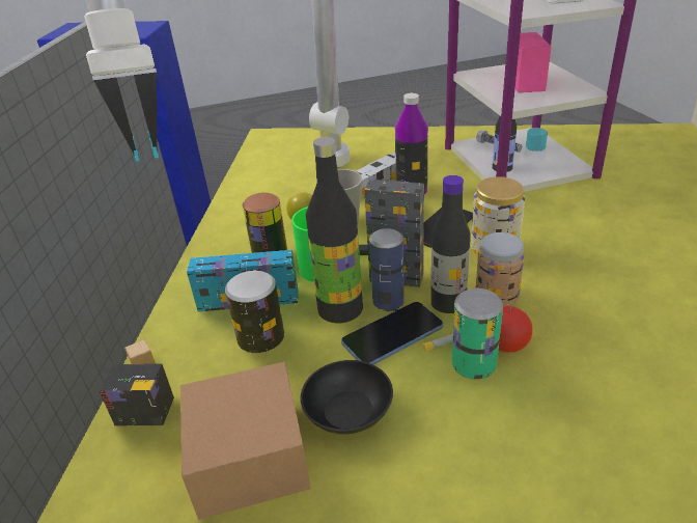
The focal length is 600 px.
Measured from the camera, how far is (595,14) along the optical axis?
1094 mm

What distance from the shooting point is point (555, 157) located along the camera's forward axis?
4.500 feet

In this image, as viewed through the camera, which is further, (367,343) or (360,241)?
(360,241)

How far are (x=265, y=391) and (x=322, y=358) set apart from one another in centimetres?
17.3

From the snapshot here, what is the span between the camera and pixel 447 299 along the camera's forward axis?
95.8cm

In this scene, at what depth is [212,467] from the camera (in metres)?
0.669

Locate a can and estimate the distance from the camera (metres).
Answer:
(265, 223), 1.062 metres

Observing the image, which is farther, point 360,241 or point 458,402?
point 360,241

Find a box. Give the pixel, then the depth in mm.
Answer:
[241, 440], 695 mm

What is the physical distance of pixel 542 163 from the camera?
1.350 meters

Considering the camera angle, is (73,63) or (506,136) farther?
(73,63)

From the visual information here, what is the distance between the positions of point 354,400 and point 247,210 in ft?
1.318

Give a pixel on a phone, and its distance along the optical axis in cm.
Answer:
[392,333], 93.4 cm

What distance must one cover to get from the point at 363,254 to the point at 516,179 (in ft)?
1.381

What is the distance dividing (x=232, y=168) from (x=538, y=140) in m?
0.732

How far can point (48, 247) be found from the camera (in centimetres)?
121.3

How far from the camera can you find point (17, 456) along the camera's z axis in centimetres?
112.0

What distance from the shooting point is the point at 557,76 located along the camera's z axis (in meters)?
1.312

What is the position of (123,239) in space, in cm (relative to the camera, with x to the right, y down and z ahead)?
(-55.1, -5.5, 151.5)

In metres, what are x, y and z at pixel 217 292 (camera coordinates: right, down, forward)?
(-0.215, 0.050, 1.002)
